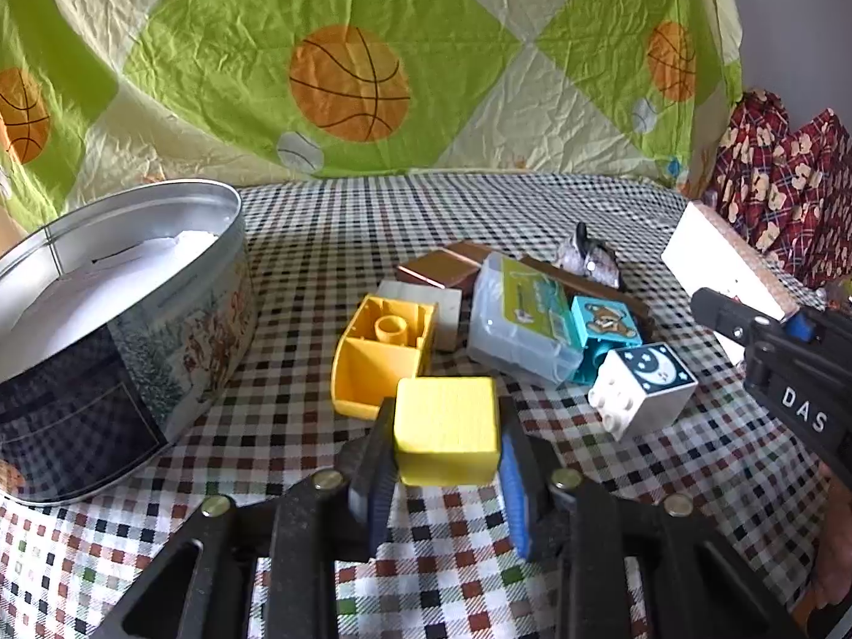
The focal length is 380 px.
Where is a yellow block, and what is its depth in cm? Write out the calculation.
Location: (445, 427)
Endpoints: (394, 431), (498, 431)
Span in the image = 498 − 394 = 104 px
Physical span ≈ 2.8 cm
Depth = focal length × physical span / span in the image = 380 × 2.8 / 104 = 10.2 cm
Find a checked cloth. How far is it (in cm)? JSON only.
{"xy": [445, 609], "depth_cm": 9.3}
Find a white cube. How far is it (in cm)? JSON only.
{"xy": [643, 388], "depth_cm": 14.2}
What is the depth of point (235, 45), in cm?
30.5
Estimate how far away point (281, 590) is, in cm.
4.3
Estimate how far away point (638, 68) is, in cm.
47.3
